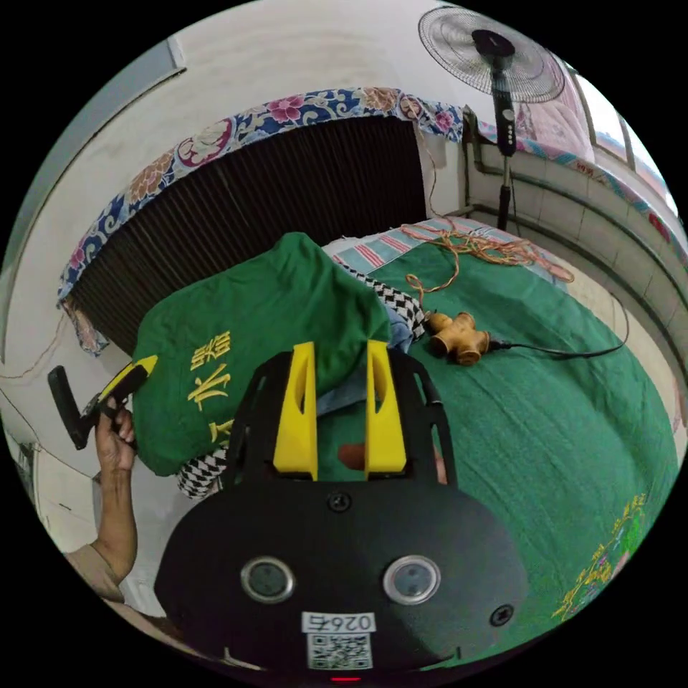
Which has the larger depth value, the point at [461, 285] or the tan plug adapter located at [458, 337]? The point at [461, 285].
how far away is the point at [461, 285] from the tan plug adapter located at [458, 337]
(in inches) 6.5 in.
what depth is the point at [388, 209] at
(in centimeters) 63.4 cm.
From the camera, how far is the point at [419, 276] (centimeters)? 44.5 cm.
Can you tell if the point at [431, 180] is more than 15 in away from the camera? Yes.
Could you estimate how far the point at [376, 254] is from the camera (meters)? 0.546 m.
